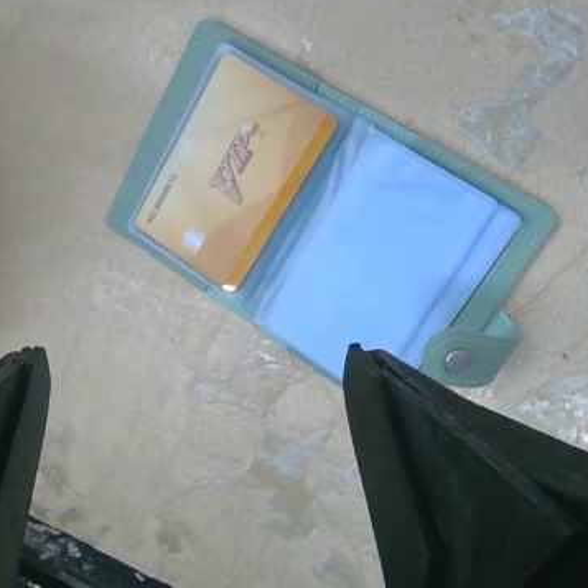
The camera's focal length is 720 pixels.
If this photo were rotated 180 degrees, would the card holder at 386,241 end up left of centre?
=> yes
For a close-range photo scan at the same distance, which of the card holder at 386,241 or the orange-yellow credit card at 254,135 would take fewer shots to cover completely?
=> the orange-yellow credit card
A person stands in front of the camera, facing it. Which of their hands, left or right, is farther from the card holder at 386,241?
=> right
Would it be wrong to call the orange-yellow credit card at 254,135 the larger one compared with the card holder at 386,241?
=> yes
